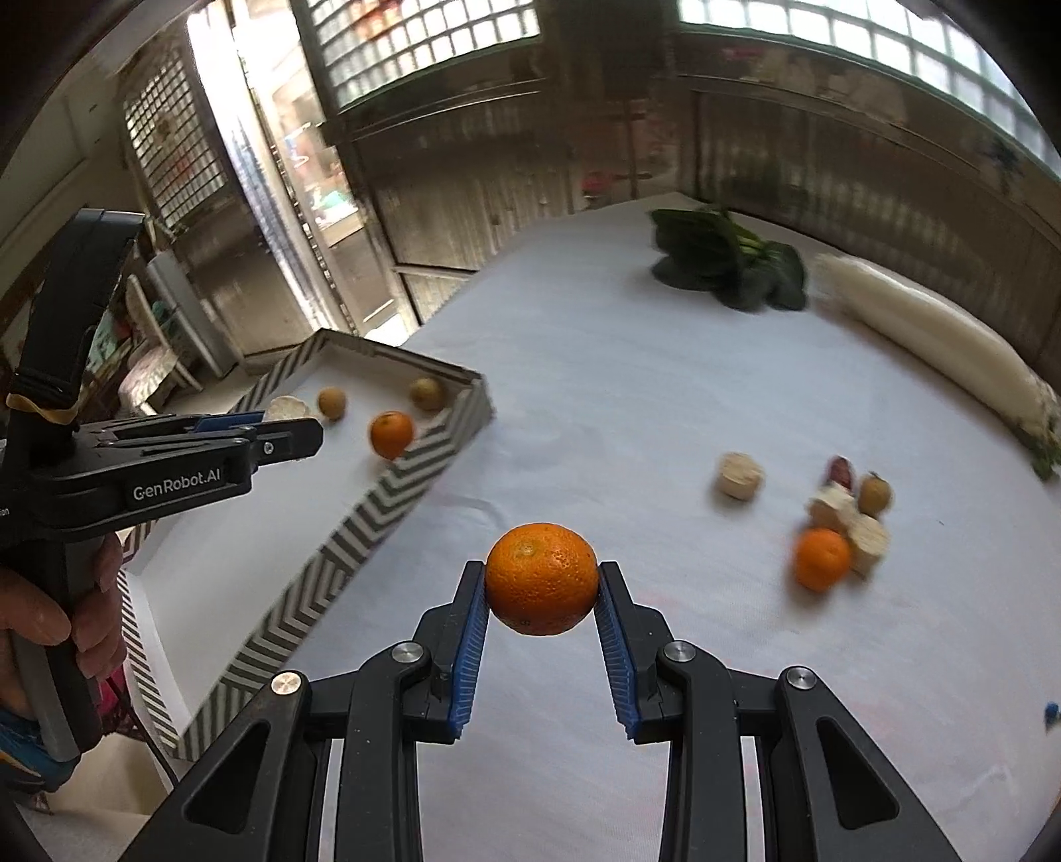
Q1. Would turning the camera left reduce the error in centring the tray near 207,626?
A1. yes

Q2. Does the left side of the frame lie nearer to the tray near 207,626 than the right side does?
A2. yes

